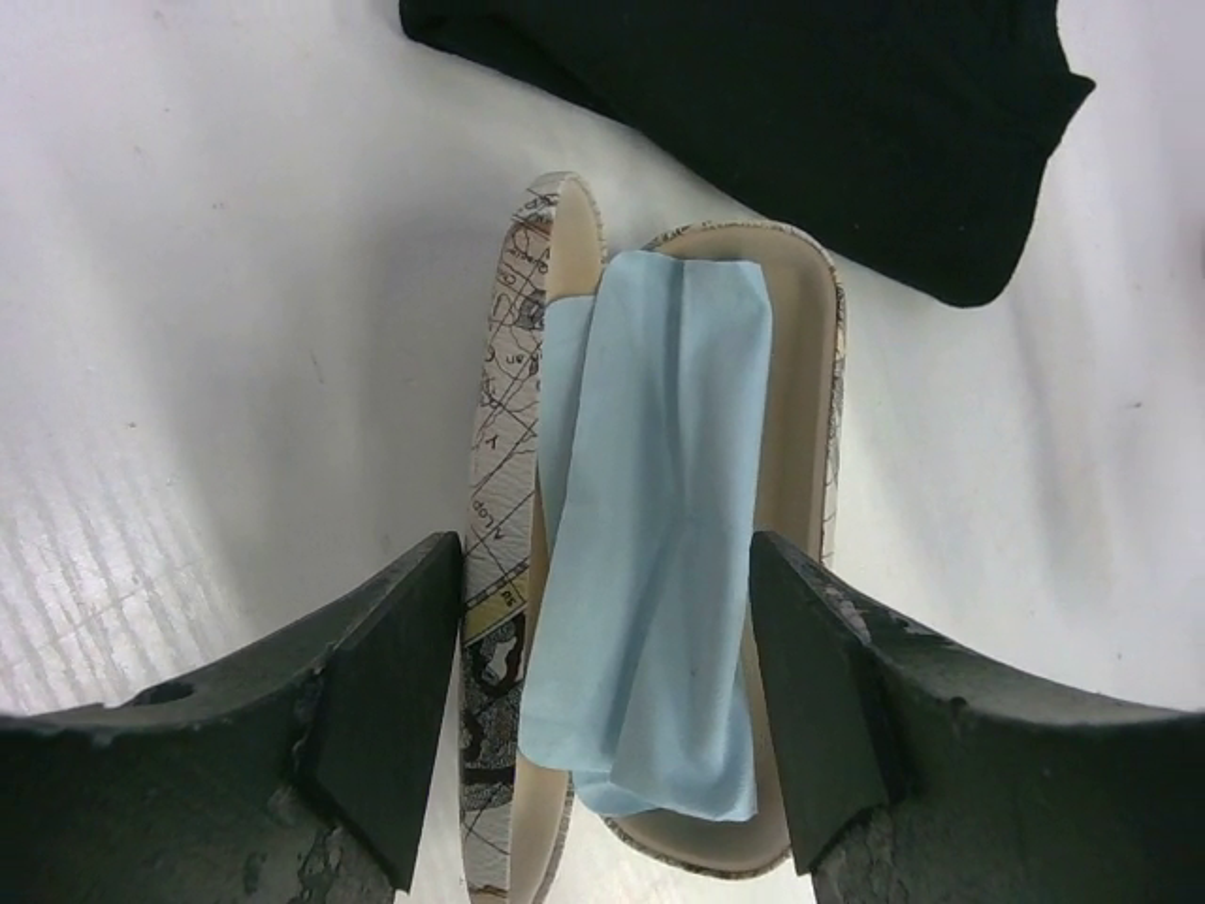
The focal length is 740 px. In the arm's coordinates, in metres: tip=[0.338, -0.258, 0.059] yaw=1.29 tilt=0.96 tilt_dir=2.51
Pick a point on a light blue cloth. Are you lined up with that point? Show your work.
Light blue cloth: at (654, 366)
Spot straight below the gripper: (526, 525)
Error right in the picture ≈ 0.025 m
Error up in the picture ≈ 0.040 m
Picture right, in the arm's axes = (cos(yaw), sin(yaw)) = (cos(1.29), sin(1.29)) = (0.277, 0.961)
Picture up, in the arm's axes = (-sin(yaw), cos(yaw)) = (-0.961, 0.277)
Move = error right * picture right + error up * picture up = 0.025 * (0.277, 0.961) + 0.040 * (-0.961, 0.277) = (-0.032, 0.035) m
Target = tip + move = (0.338, -0.258) + (-0.032, 0.035) = (0.306, -0.223) m
Length of the move = sqrt((-0.032)^2 + 0.035^2) = 0.047 m
Lined up (within 0.02 m)? 0.047 >= 0.02, so no
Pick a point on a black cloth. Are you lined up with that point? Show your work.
Black cloth: at (893, 127)
Spot straight below the gripper: (526, 525)
Error right in the picture ≈ 0.108 m
Error up in the picture ≈ 0.116 m
Picture right, in the arm's axes = (cos(yaw), sin(yaw)) = (cos(1.29), sin(1.29)) = (0.277, 0.961)
Picture up, in the arm's axes = (-sin(yaw), cos(yaw)) = (-0.961, 0.277)
Move = error right * picture right + error up * picture up = 0.108 * (0.277, 0.961) + 0.116 * (-0.961, 0.277) = (-0.082, 0.136) m
Target = tip + move = (0.338, -0.258) + (-0.082, 0.136) = (0.256, -0.122) m
Length of the move = sqrt((-0.082)^2 + 0.136^2) = 0.159 m
Lined up (within 0.02 m)? 0.159 >= 0.02, so no
